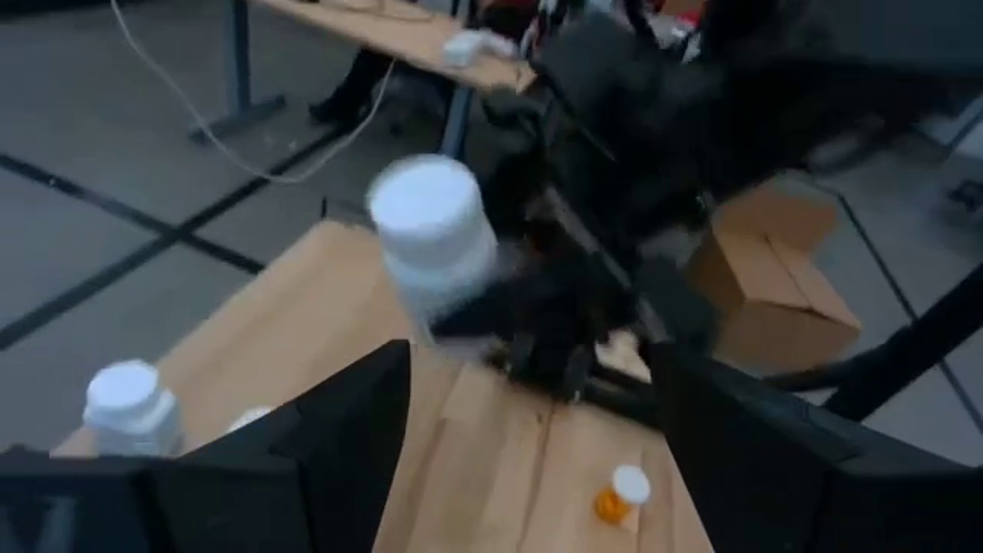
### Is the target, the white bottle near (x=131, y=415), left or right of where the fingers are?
left

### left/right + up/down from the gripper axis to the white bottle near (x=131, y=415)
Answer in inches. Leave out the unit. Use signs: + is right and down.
-10.0, 5.6

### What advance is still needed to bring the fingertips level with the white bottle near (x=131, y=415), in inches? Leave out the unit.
7.2

